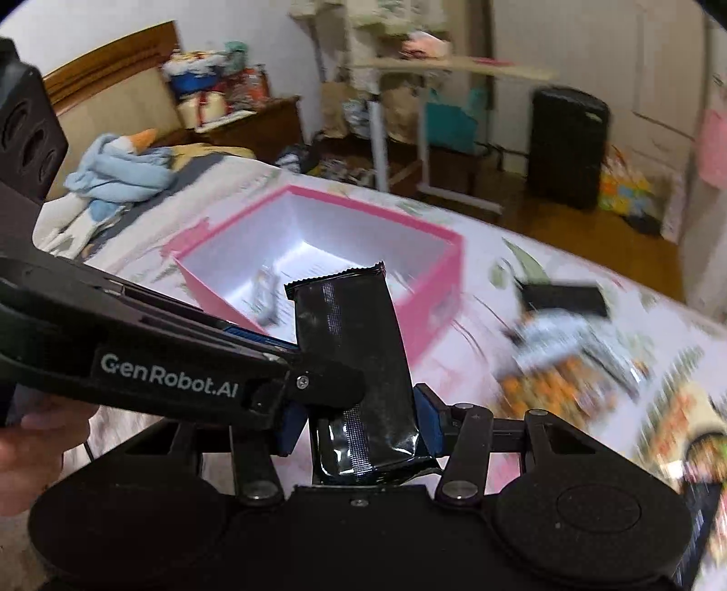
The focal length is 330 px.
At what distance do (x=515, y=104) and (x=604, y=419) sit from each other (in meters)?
1.559

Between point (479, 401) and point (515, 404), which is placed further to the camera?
point (479, 401)

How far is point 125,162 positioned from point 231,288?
2.355ft

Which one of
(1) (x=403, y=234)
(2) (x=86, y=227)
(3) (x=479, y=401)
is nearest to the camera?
(3) (x=479, y=401)

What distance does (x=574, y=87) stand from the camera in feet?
3.378

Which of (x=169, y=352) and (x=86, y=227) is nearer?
(x=169, y=352)

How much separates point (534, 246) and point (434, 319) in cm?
26.0

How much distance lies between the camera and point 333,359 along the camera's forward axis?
150 mm

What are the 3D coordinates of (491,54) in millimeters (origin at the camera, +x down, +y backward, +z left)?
(-1211, -1136, -621)

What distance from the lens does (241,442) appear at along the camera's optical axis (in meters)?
0.078

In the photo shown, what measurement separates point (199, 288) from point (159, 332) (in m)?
0.330

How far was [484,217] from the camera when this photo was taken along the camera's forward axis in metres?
1.284

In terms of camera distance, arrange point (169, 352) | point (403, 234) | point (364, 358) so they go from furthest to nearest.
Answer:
point (403, 234) → point (364, 358) → point (169, 352)

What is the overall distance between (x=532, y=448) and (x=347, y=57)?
1.986m

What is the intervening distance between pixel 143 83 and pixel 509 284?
1434 mm

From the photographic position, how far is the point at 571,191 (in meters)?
1.235

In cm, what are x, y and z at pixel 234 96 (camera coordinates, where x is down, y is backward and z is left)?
(-93.3, -115.4, 52.4)

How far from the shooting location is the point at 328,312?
164 millimetres

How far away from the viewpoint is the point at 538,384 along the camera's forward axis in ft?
0.928

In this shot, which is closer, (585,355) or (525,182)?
(585,355)

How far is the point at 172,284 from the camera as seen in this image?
0.518 meters

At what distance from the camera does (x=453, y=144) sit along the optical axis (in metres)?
1.362

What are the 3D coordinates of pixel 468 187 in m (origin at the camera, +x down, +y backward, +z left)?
(-0.560, -1.353, -0.483)
